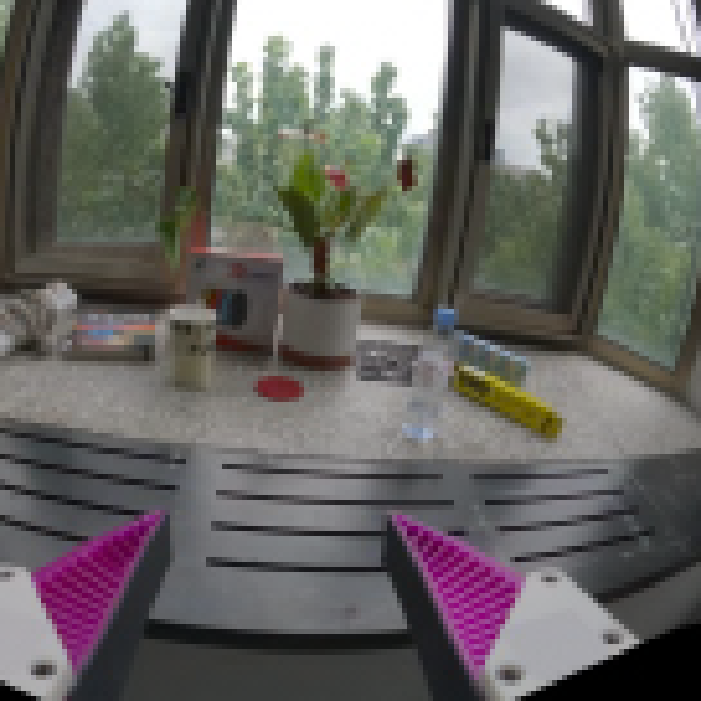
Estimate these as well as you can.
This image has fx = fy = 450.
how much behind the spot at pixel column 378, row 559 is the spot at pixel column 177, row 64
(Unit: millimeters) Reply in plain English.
443 millimeters, approximately.
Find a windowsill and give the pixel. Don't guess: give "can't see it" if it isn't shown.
column 12, row 384
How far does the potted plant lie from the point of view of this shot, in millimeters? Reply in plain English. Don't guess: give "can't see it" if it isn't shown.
Roughly 958 millimeters.
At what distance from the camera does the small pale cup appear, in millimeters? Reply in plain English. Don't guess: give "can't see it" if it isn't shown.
I'd say 743 millimeters.
